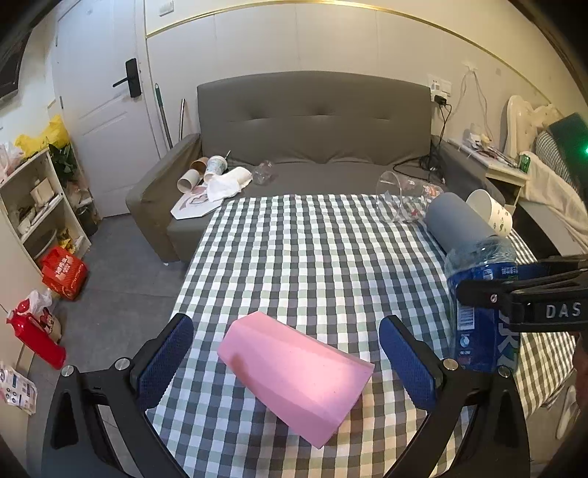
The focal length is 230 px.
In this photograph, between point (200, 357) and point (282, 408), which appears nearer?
point (282, 408)

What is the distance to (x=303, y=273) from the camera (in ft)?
0.811

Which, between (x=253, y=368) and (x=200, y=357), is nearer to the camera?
(x=253, y=368)

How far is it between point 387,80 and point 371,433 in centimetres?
120.5

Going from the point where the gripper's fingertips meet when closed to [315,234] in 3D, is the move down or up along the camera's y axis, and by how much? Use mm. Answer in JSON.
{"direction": "up", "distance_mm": 57}

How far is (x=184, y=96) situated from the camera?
89.0 centimetres

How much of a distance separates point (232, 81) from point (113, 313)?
1206 mm

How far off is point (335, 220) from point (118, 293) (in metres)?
1.097

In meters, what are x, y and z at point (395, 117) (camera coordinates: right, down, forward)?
(0.521, -0.637, 0.845)

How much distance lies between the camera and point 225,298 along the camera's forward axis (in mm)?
227

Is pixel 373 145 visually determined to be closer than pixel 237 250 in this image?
No

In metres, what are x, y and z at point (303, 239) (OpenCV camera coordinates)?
(0.022, -0.015, 0.288)

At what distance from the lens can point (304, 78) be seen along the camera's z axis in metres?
0.788

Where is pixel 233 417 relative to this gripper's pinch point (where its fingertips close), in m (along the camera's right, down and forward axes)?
(-0.040, 0.095, 0.008)

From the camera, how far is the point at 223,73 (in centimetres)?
82.5

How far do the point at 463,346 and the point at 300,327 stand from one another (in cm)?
14.6

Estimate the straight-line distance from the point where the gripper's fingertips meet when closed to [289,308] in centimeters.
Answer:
8.7

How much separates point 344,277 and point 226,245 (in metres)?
0.154

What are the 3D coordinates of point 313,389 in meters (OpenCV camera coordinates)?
(0.015, 0.074, 0.105)

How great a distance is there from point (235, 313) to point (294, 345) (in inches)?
3.92

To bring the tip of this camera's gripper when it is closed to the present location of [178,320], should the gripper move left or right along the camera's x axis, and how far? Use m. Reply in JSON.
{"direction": "left", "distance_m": 0.049}

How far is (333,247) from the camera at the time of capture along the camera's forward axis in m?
0.275

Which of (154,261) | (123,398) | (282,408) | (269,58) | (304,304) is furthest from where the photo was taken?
(154,261)

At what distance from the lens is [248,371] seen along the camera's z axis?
0.412 feet

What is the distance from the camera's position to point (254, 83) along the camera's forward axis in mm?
809

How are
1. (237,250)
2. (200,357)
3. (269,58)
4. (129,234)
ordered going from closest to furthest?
(200,357)
(237,250)
(269,58)
(129,234)

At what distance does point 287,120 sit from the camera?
2.956ft
